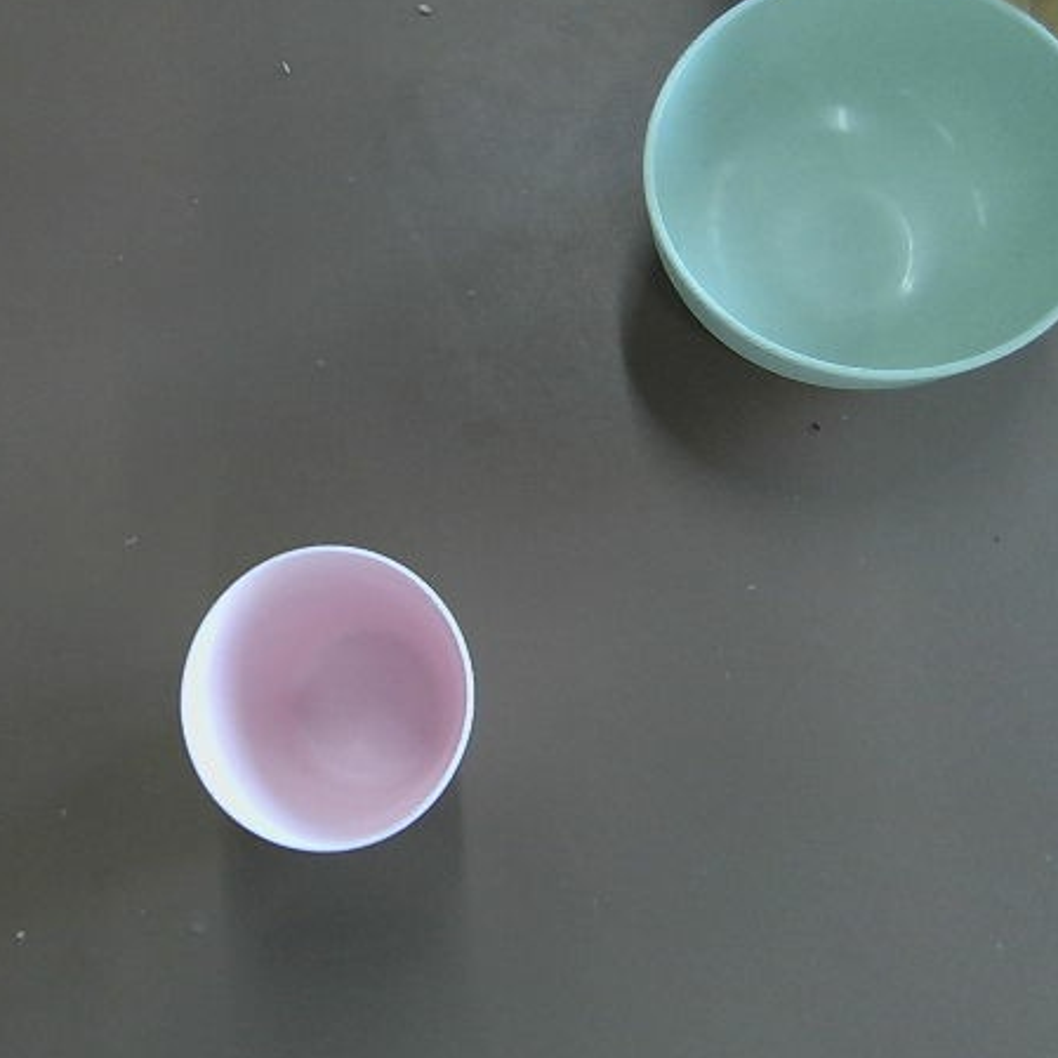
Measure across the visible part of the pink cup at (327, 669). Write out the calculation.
Real size ≈ 7.7 cm
Endpoints: (327, 545), (327, 851)
Apparent size = 851 - 545 = 306 px
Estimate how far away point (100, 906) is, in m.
0.354
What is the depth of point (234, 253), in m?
0.399
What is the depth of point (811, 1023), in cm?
32.1
